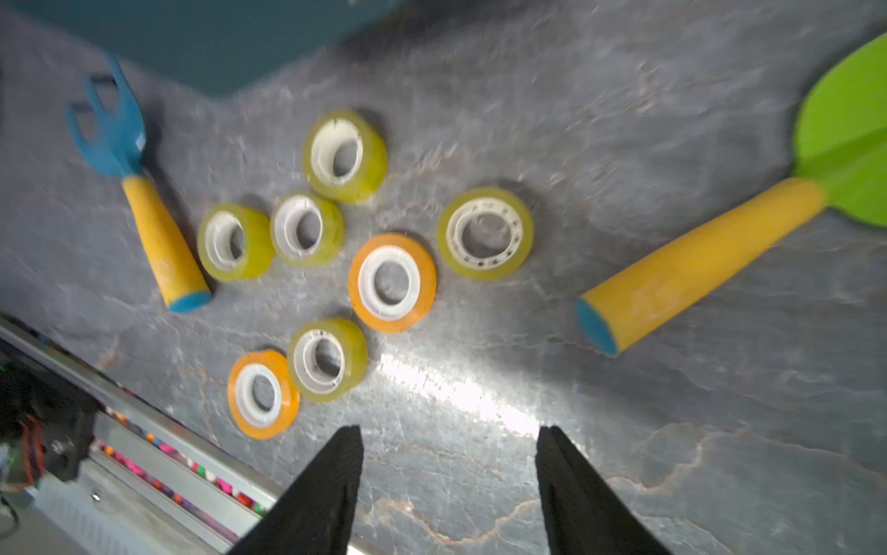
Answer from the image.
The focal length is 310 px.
[request] How distant is the yellow-green tape roll at x=229, y=218 from the gripper fingertips?
[reply] Approx. 20.3 centimeters.
[request] Which gripper-frame move puts the fingers right at the yellow handle at x=633, y=303?
[reply] Right: 7.1 centimeters; up: 2.4 centimeters; forward: 3.9 centimeters.
